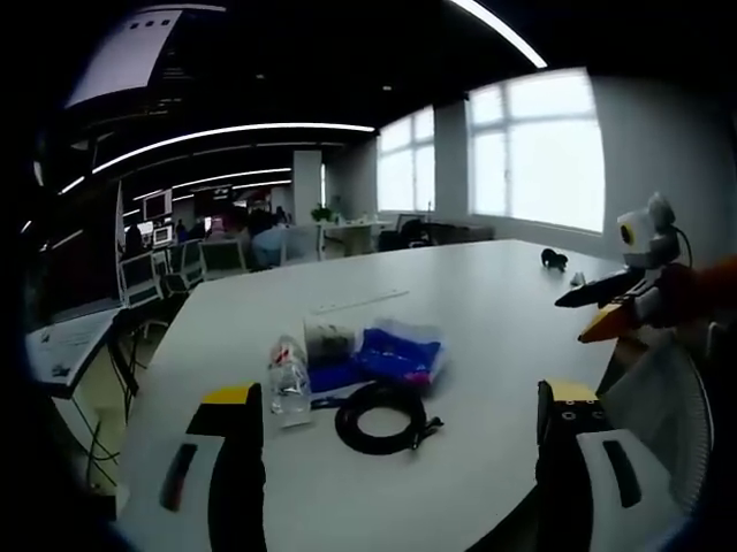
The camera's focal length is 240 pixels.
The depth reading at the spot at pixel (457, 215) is 314.4 cm.
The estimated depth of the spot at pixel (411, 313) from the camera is 60.0 cm.
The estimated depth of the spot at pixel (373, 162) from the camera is 466.0 cm.
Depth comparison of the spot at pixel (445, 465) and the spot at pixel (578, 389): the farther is the spot at pixel (445, 465).
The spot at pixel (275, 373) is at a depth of 29.2 cm.
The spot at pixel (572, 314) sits 53.4 cm from the camera.
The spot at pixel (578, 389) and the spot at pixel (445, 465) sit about 20.0 cm from each other.
